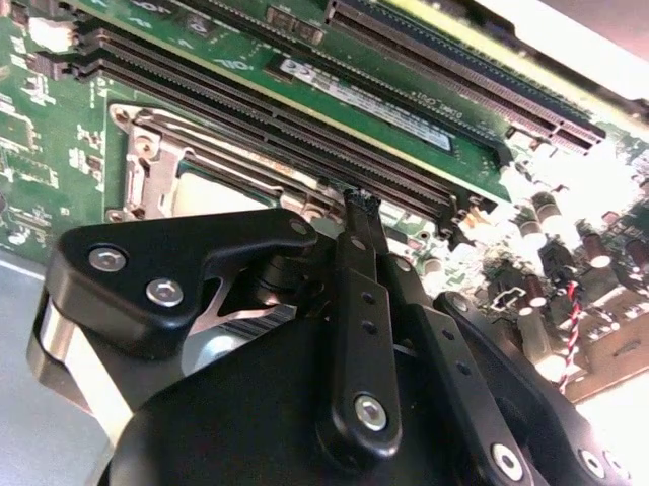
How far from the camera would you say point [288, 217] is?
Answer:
11.9cm
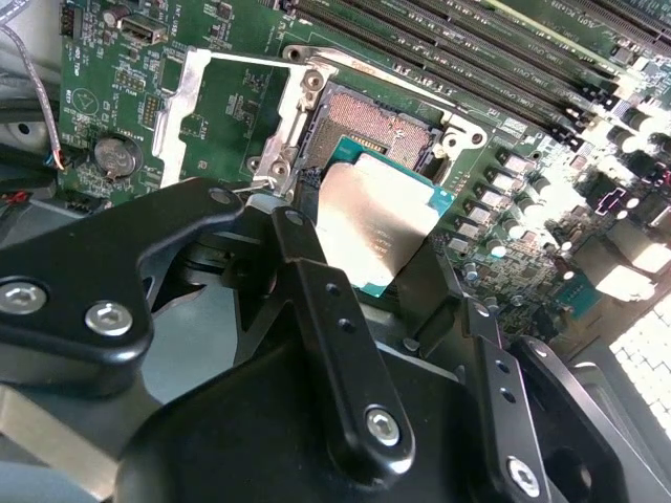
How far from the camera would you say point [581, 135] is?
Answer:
18.3cm
